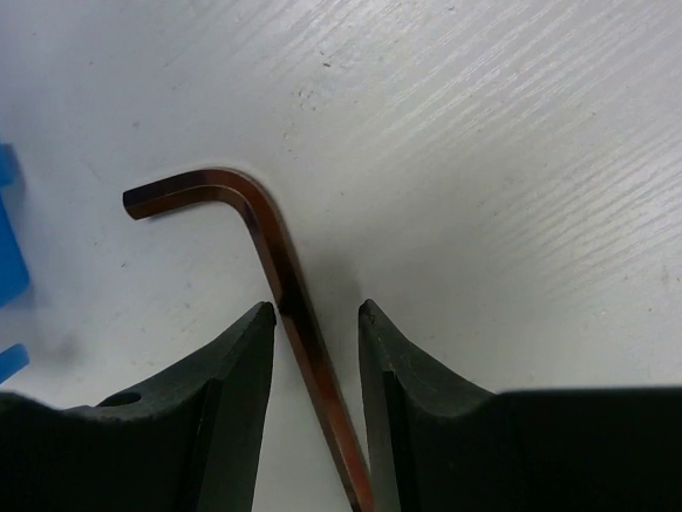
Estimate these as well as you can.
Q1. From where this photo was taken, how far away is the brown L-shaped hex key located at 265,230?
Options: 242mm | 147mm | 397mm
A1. 147mm

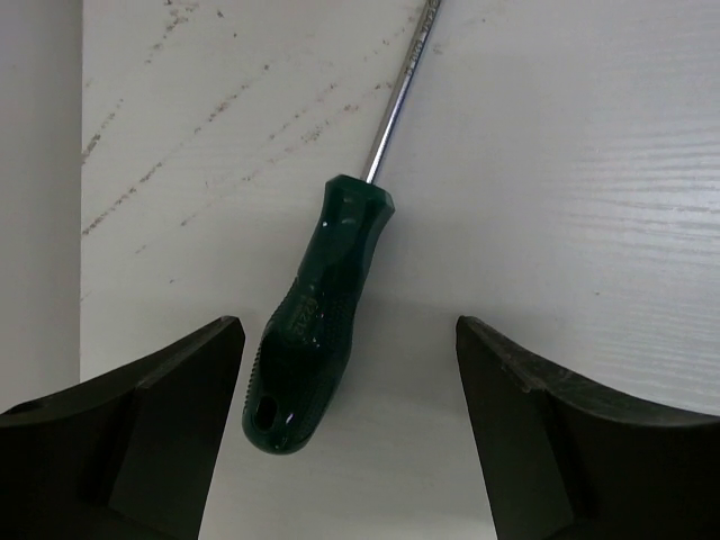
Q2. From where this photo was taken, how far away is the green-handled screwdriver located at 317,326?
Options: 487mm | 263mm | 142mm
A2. 142mm

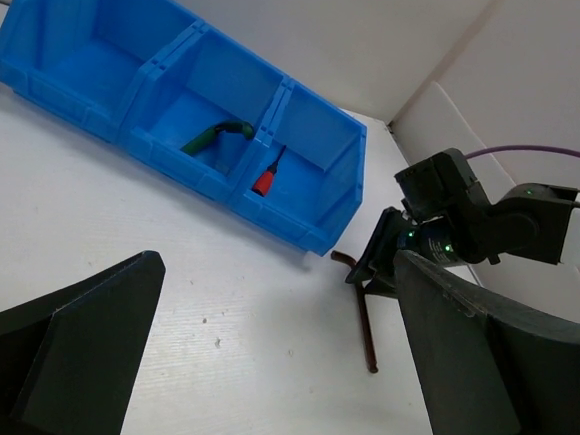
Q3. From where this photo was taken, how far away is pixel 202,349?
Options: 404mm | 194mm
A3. 404mm

